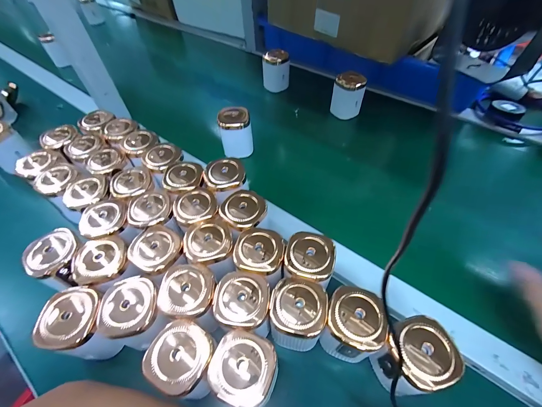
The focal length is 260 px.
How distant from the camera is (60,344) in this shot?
9.31 inches

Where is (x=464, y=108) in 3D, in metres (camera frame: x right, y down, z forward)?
(0.388, -0.190, 0.524)

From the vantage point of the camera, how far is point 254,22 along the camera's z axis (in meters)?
0.700

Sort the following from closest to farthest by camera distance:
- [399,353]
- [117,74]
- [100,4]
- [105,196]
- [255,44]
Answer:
[399,353]
[105,196]
[255,44]
[100,4]
[117,74]

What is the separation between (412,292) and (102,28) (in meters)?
1.350

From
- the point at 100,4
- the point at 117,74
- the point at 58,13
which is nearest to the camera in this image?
the point at 58,13

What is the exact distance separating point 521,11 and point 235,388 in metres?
0.623

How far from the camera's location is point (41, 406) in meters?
0.207

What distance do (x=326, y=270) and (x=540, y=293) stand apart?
21.0cm

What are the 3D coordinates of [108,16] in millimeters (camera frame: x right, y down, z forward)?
(-636, -732, 1019)

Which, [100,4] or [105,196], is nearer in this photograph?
[105,196]

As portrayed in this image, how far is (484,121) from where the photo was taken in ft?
1.725

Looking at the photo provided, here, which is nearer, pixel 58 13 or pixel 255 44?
pixel 58 13

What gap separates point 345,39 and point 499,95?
0.352 meters

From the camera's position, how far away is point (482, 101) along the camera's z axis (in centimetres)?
54.8

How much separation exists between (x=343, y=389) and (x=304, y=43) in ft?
2.438

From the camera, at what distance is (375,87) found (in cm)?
60.6

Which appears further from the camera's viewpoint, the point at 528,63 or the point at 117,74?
the point at 117,74

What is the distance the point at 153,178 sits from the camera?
37.1 cm

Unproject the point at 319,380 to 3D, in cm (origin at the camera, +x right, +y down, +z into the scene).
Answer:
(5.1, 18.7, 27.6)

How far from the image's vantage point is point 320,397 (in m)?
0.269

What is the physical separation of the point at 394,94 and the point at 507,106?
0.209 m

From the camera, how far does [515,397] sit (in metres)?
0.250
